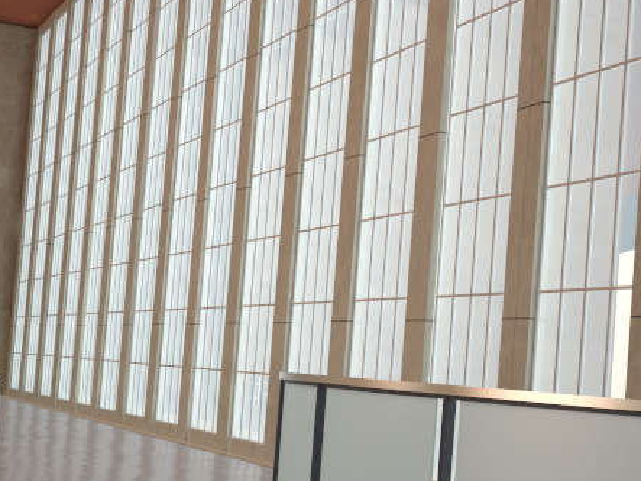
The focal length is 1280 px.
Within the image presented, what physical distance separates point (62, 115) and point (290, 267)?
27408mm

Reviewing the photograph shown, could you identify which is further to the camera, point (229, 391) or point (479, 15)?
point (229, 391)

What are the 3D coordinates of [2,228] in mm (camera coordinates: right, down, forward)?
(-15189, -589, 60463)

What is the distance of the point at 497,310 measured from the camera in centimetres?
2181

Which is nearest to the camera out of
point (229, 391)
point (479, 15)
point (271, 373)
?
point (479, 15)

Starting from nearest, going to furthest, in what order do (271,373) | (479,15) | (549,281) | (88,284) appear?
(549,281)
(479,15)
(271,373)
(88,284)

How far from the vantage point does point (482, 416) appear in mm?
10438

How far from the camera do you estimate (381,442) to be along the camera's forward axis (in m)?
11.6

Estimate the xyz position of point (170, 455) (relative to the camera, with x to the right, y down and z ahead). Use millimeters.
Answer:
(-2902, 4145, 24403)

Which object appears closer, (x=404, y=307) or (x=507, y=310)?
(x=507, y=310)

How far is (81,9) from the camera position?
5376 cm

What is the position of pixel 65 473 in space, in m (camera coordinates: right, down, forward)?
(-3.83, 3.49, 18.94)

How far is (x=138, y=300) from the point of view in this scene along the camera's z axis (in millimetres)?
41498

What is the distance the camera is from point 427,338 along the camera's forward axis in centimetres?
2368

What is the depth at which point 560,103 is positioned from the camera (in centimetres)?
2085

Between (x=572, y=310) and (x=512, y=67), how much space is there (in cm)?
473

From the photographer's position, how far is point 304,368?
2877 centimetres

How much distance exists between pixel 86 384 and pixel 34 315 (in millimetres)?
10745

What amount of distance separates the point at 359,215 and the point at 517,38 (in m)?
6.07

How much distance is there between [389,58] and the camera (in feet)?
87.4

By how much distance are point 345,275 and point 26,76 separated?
38382mm

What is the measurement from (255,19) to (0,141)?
30.2 m
